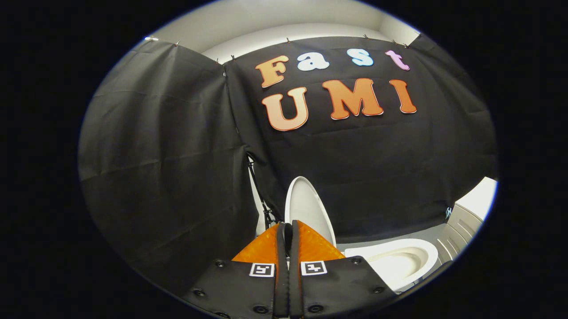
Operator: Can you measure the black cloth wall near column 169, row 146 to the spot at pixel column 233, row 183? Use a full sentence.
Robot: The distance of the black cloth wall near column 169, row 146 from the spot at pixel column 233, row 183 is about 56 cm.
Operator: At what distance from the camera does the spot at pixel column 285, row 109 appear? Use a full sentence.
Robot: The z-distance from the camera to the spot at pixel column 285, row 109 is 98 cm.
Operator: Depth of the spot at pixel column 403, row 190 minus depth of the black cloth wall near column 169, row 146? Use a full sentence.
Robot: In this image, the spot at pixel column 403, row 190 is behind the black cloth wall near column 169, row 146 by roughly 27 cm.
Operator: The spot at pixel column 179, row 233 — depth? Use a full sentence.
Robot: From where the picture was taken, the spot at pixel column 179, row 233 is about 55 cm away.
Operator: Compare the depth of the spot at pixel column 172, row 181 and the spot at pixel column 306, row 126; which is closer to the camera? Use a full sentence.
Robot: Weighing the spot at pixel column 172, row 181 against the spot at pixel column 306, row 126 for camera distance, the nearer is the spot at pixel column 172, row 181.
Operator: Depth of the spot at pixel column 233, row 183 from the viewer? Use a full sentence.
Robot: The camera sees the spot at pixel column 233, row 183 at a depth of 101 cm.
Operator: How far is the spot at pixel column 373, row 153 from me, looking through this camera? Use a full sentence.
Robot: The spot at pixel column 373, row 153 sits 88 cm from the camera.
